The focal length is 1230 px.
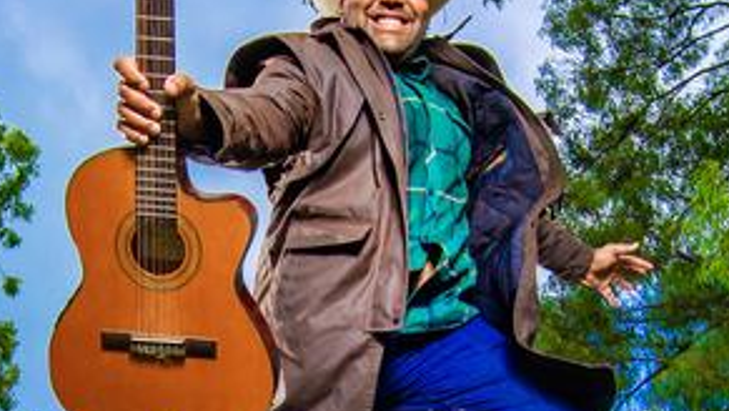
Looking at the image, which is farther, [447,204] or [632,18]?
[632,18]

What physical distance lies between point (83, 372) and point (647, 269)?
1.43 meters

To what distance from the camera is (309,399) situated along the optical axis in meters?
2.34

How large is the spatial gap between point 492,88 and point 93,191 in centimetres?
103

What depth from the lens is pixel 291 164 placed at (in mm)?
2582

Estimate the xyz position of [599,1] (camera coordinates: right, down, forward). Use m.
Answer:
(2.13, -1.85, 11.03)

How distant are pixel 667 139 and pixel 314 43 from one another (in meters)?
8.33

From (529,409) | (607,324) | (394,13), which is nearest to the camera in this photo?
(529,409)

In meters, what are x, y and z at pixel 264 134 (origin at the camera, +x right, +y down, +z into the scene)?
(-0.18, -0.13, 2.33)

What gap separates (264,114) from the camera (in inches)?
91.8

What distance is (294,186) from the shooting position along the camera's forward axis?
8.22 feet

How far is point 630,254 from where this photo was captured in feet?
9.70

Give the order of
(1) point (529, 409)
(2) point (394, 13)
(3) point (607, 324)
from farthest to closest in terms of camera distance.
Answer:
(3) point (607, 324) > (2) point (394, 13) > (1) point (529, 409)

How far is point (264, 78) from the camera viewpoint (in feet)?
8.14

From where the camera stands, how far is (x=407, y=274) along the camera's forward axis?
239 centimetres

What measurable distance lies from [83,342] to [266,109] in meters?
0.54

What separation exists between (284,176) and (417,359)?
0.47 meters

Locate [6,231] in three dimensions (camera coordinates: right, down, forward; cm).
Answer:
(-435, 33, 1549)

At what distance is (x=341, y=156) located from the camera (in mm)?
2480

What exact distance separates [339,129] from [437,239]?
0.30m

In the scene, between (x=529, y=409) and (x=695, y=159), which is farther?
(x=695, y=159)

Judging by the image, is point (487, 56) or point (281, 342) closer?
point (281, 342)

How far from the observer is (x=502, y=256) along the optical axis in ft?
8.62
